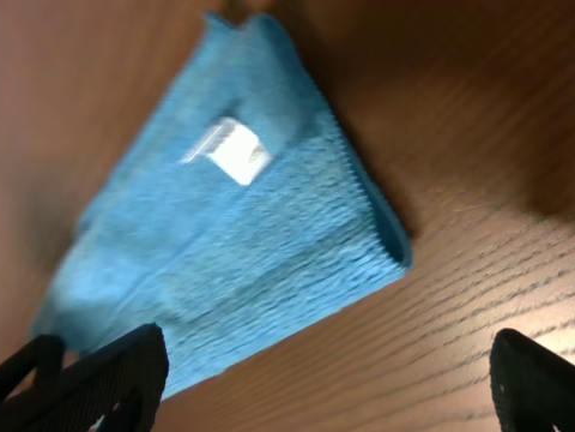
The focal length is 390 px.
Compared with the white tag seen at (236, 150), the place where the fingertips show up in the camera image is lower.
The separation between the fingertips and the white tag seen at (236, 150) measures 9.6 cm.
